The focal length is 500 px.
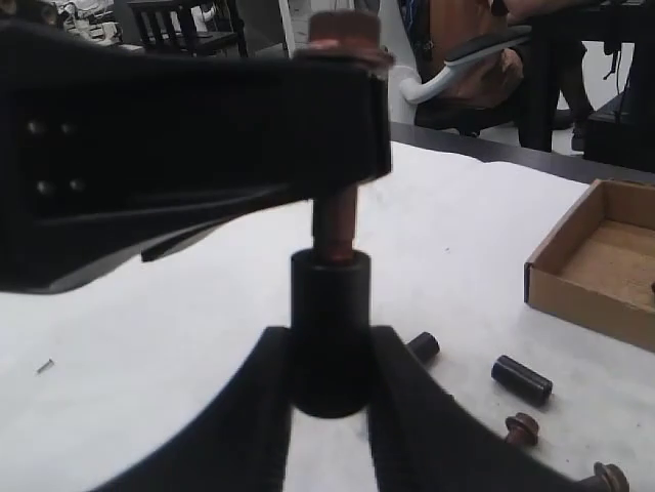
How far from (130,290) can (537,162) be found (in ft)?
1.565

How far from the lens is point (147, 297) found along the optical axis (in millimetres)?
487

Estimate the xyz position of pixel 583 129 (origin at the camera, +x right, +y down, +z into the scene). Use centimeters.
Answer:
(80.3, -29.5, 158.2)

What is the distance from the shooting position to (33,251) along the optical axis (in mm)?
102

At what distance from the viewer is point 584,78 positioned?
5.920 ft

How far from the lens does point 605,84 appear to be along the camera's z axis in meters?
1.795

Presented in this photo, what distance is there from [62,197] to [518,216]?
1.548 feet

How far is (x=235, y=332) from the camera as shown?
0.425 m

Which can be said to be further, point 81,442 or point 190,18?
point 190,18

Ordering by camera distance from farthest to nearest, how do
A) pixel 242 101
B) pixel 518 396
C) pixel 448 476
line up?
1. pixel 518 396
2. pixel 242 101
3. pixel 448 476

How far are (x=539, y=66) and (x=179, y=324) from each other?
1269 millimetres

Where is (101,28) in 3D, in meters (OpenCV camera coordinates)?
(-0.861, -0.748, 1.932)

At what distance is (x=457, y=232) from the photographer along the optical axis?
0.499 m

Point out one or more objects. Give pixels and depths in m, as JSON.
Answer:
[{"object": "black sleeve", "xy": [330, 297], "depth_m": 0.102}]

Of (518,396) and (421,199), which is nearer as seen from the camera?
(518,396)

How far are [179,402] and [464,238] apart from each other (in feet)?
0.959

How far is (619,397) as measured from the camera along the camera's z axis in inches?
12.53

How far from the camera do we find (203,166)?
0.101 metres
